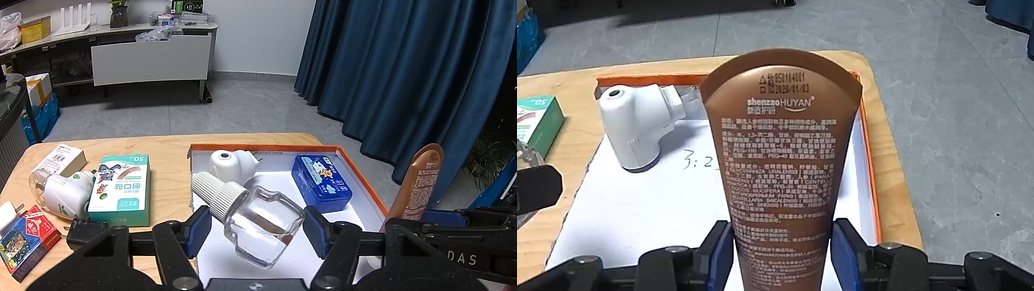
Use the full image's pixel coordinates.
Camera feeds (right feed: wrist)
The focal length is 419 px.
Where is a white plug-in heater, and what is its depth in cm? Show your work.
Pixel: (636, 123)
Opposite edges: (606, 136), (685, 108)
Apparent span = sqrt((685 - 606)**2 + (136 - 108)**2) = 84 px
Real span ~ 6.5 cm
Distance = focal length * real span / apparent span = 419 * 6.5 / 84 = 32.4 cm
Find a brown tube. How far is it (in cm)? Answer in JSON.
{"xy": [782, 162], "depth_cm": 12.1}
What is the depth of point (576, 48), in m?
1.27
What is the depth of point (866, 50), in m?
1.15
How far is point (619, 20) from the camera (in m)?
1.40
